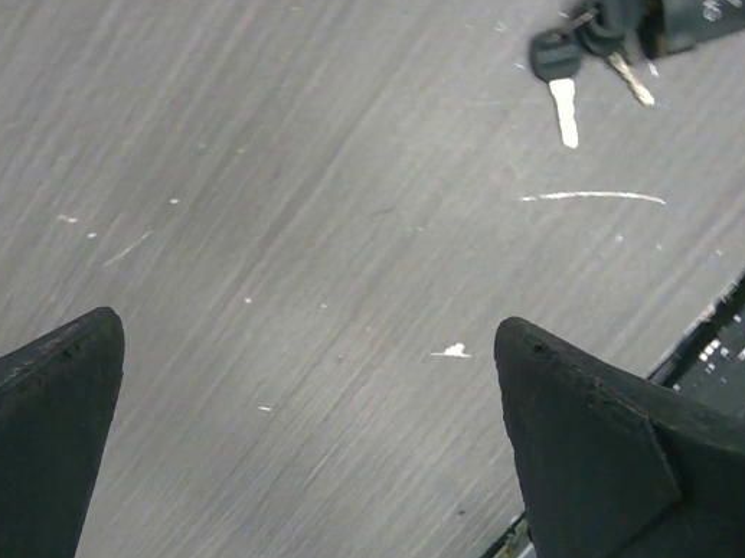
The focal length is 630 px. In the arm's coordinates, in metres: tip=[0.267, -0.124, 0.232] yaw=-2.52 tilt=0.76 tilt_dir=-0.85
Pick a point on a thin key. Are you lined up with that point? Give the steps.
Thin key: pixel (555, 54)
Where the gripper would land if it went straight down: (343, 237)
Gap right in the image ≈ 0.113 m
Gap up in the image ≈ 0.101 m
Image right, in the arm's axes = (cos(yaw), sin(yaw)) = (cos(-2.52), sin(-2.52)) = (-0.813, -0.582)
Image up, in the arm's axes = (-sin(yaw), cos(yaw)) = (0.582, -0.813)
Move = gap right × image right + gap up × image up = 0.113 × (-0.813, -0.582) + 0.101 × (0.582, -0.813) = (-0.033, -0.148) m
New position = tip + move = (0.267, -0.124) + (-0.033, -0.148) = (0.234, -0.272) m
Distance to move = √((-0.033)² + (-0.148)²) = 0.152 m
Lined up (within 0.02 m)? 0.152 ≥ 0.02, so no
